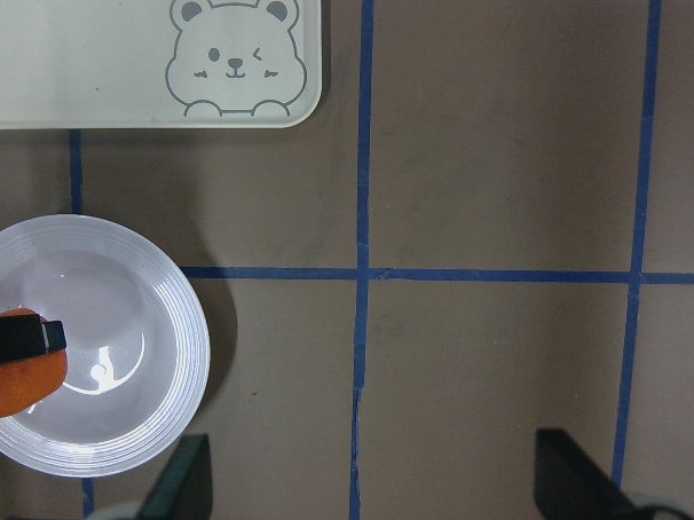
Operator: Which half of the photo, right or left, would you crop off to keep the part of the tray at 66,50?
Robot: right
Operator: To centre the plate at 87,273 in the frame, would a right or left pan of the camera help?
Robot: left
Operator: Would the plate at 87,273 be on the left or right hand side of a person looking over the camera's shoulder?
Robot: left
